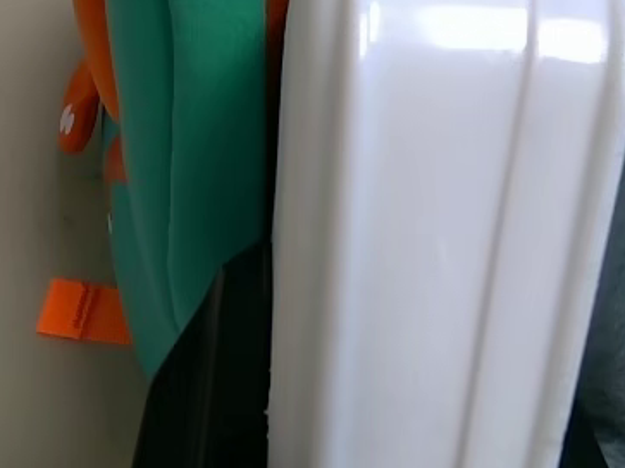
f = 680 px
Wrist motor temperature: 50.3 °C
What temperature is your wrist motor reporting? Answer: My wrist motor is reporting 50.3 °C.
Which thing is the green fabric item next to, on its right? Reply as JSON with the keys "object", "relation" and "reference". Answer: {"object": "green fabric item", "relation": "next to", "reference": "glossy white object"}
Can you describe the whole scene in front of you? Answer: A shiny white object with long ridges is very close to the camera and takes up much of the view. To its left are a green fabric item with orange parts and a black object, against a plain pale surface. Something dark grey shows at the right edge.
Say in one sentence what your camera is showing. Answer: A glossy white object fills much of the view, with a green and orange fabric item and something black beside it.
Need the closer of the surface at (236,140) and the surface at (419,425) to the camera. Answer in a sentence. Answer: The surface at (419,425) sits closer.
